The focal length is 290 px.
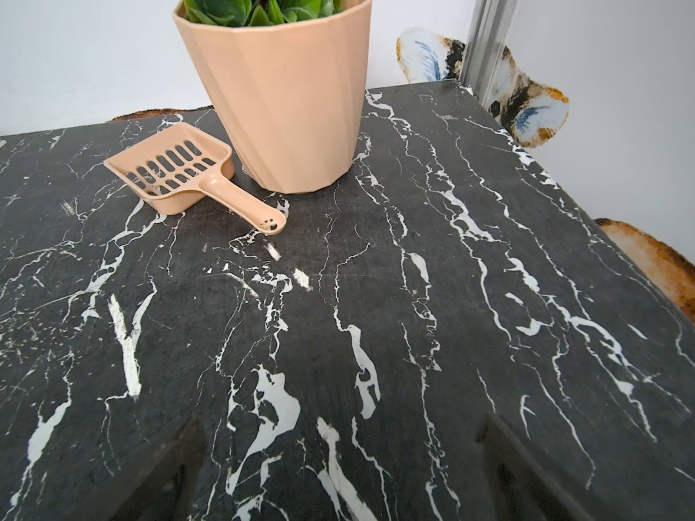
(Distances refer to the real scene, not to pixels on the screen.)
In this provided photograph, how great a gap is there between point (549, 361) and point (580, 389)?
0.018 metres

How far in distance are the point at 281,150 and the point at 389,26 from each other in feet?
0.911

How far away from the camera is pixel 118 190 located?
10.91 inches

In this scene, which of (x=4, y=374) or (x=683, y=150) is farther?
(x=683, y=150)

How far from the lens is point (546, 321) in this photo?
7.38 inches

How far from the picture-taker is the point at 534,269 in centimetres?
21.1

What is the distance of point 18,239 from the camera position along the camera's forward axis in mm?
242

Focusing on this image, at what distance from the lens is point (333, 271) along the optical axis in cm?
21.4

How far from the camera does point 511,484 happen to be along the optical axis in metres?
0.085

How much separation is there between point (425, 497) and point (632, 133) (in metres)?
0.311

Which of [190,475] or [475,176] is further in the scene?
[475,176]

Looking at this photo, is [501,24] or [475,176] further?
[501,24]

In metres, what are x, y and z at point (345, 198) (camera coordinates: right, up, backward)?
(-0.002, 0.052, -0.261)

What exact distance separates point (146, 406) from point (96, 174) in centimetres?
25.2

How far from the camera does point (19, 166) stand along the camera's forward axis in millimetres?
305

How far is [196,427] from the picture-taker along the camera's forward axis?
88mm

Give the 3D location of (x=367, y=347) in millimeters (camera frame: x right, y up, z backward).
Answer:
(12, -50, -179)

